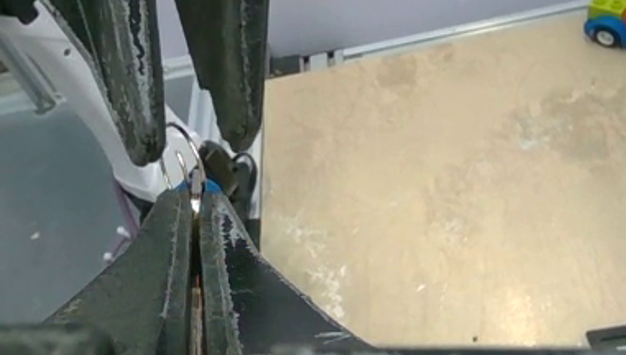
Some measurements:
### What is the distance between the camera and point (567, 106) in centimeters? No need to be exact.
70 cm

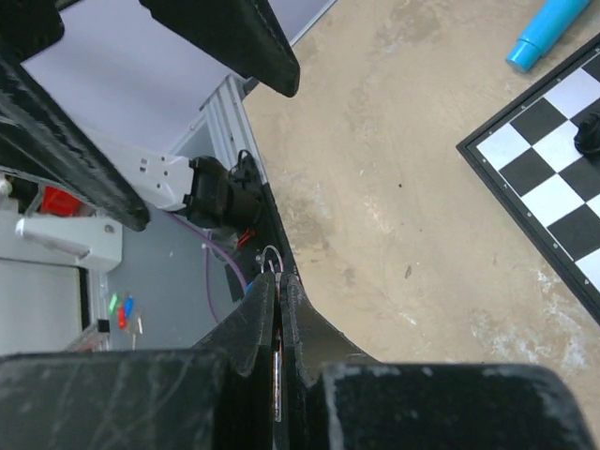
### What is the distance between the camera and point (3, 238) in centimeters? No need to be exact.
261 cm

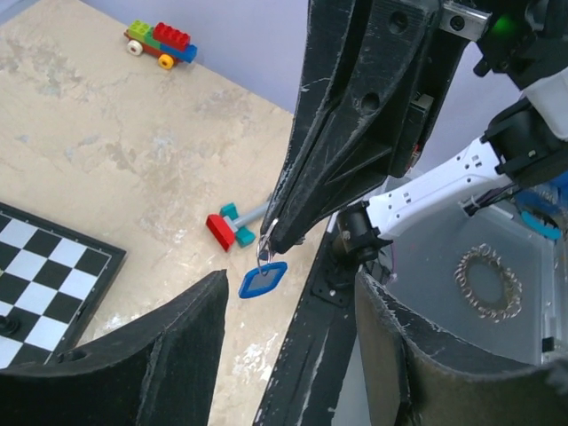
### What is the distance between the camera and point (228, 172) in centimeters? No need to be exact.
73 cm

